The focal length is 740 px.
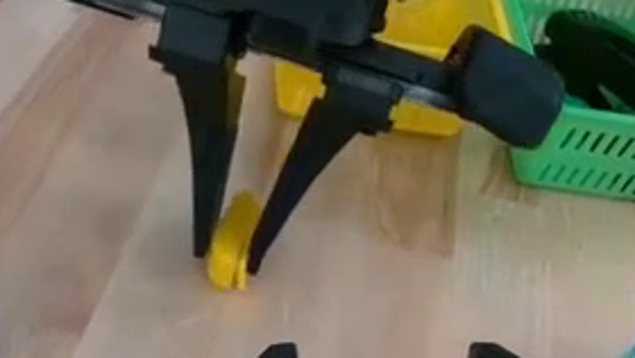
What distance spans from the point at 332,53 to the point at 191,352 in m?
0.11

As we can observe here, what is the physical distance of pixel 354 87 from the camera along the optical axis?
24.0 centimetres

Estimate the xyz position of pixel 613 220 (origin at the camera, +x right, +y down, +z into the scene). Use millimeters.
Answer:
(141, 20, 350)

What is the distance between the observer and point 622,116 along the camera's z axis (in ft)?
1.04

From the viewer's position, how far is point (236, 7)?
0.22 m

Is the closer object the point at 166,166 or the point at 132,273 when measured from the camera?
the point at 132,273

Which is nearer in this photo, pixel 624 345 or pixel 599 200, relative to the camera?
pixel 624 345

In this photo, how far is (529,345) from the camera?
11.26 inches

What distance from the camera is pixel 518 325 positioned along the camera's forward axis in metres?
0.29

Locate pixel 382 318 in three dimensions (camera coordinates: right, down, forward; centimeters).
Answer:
(2.5, 5.5, 28.5)

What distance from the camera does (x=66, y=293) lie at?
0.27 meters

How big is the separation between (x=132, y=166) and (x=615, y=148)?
213 millimetres

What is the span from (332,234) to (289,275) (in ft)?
0.10

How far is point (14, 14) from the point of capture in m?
0.39

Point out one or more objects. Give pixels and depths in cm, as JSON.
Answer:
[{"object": "green tray", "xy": [631, 130], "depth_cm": 32.2}]

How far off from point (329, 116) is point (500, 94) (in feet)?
0.18

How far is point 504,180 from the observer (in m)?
0.36

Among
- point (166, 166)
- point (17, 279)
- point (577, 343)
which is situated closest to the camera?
point (17, 279)
